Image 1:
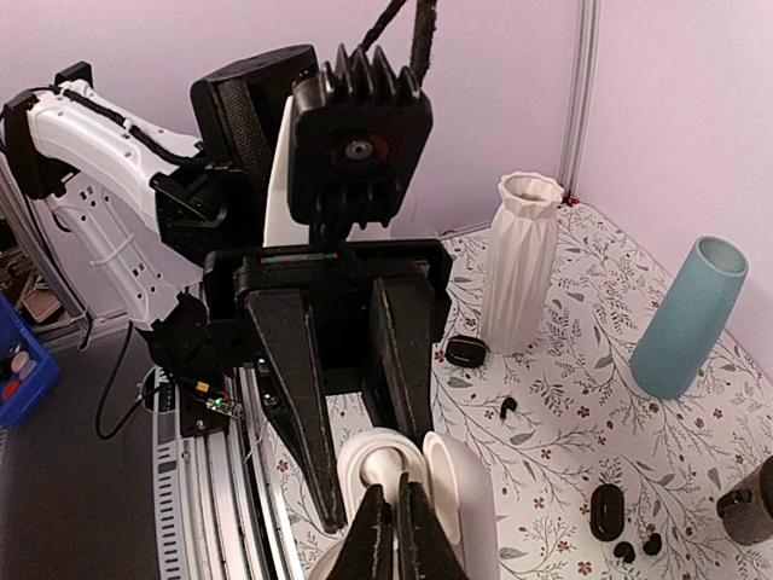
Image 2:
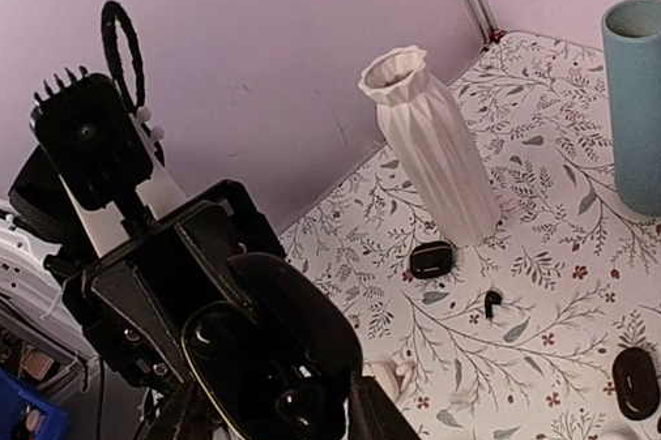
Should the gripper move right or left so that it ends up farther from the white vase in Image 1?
Left

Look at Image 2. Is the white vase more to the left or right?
Right

